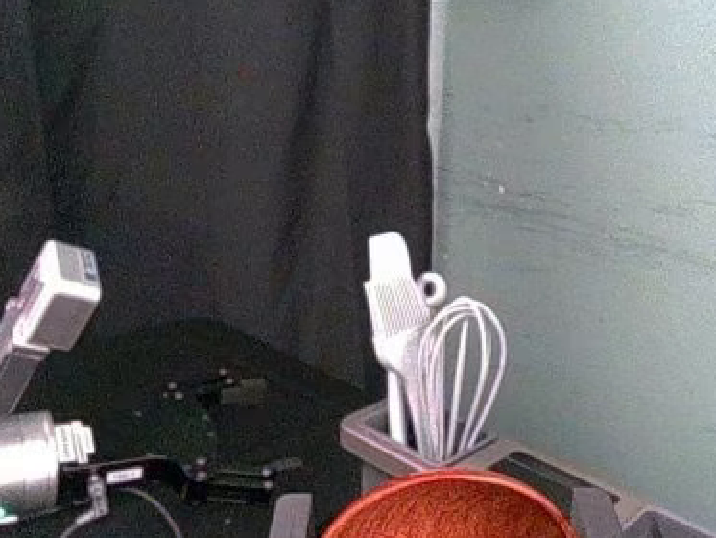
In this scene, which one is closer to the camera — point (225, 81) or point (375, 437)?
point (375, 437)

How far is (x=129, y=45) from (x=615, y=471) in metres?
0.776

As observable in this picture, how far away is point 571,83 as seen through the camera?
0.884 metres

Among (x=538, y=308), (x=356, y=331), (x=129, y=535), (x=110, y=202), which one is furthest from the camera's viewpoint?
(x=356, y=331)

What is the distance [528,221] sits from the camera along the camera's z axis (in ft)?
3.176

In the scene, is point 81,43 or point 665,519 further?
point 81,43

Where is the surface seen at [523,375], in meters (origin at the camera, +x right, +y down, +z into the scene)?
(0.224, 0.144, 1.022)

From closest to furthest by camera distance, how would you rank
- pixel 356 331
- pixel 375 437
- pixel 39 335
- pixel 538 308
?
pixel 39 335
pixel 375 437
pixel 538 308
pixel 356 331

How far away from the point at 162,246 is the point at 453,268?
0.399m

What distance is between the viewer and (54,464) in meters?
0.447

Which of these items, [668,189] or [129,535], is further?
[668,189]

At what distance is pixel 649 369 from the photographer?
0.890 m

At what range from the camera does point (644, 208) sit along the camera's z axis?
0.854 m

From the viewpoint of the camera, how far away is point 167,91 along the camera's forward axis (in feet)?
2.866

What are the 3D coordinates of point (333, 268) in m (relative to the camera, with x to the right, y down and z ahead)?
(-0.034, -0.002, 1.053)

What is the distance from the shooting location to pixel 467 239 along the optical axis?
3.418 feet

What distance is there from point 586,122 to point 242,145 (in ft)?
1.372

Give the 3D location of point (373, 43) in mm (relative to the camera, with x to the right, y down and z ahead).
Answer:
(20, -292, 967)

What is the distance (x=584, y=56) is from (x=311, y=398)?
1.638 ft

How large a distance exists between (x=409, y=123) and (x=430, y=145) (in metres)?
0.058

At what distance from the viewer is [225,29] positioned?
88.2 centimetres

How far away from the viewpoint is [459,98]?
1.005 metres

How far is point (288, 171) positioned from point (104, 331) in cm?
29.9
